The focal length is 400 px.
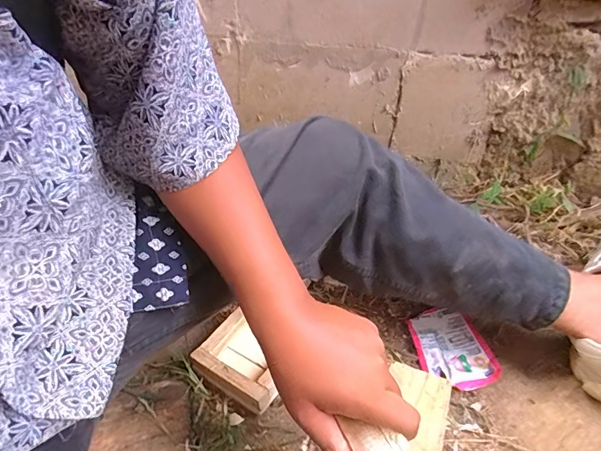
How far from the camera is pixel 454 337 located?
621 millimetres

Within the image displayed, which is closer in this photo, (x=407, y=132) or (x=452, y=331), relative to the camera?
(x=452, y=331)

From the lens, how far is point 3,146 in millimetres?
204

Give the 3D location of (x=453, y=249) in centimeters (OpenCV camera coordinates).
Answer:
(18.7, 2.9, 48.8)

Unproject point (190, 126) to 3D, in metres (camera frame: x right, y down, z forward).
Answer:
(-0.087, -0.079, 0.319)

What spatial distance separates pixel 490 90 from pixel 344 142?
398 millimetres

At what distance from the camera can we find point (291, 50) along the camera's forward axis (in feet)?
2.34

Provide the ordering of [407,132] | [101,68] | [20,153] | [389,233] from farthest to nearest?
1. [407,132]
2. [389,233]
3. [101,68]
4. [20,153]

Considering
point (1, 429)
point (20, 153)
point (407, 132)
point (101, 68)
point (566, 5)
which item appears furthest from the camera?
point (407, 132)

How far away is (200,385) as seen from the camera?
536mm

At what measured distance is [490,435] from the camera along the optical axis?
1.651ft

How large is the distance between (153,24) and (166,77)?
0.109 ft

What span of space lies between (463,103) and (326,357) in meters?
0.60

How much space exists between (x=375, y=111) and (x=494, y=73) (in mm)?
212

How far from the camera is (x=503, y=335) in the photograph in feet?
2.05

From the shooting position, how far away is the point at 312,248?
0.46 m

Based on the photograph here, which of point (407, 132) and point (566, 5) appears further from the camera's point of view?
point (407, 132)

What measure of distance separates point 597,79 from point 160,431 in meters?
0.88

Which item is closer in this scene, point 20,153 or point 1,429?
point 20,153

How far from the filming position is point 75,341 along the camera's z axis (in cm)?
28.9

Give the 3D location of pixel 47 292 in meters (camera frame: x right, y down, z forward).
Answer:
(-0.157, 0.042, 0.251)

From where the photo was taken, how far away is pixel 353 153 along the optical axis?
0.48 meters

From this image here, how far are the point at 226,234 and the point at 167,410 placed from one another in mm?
301
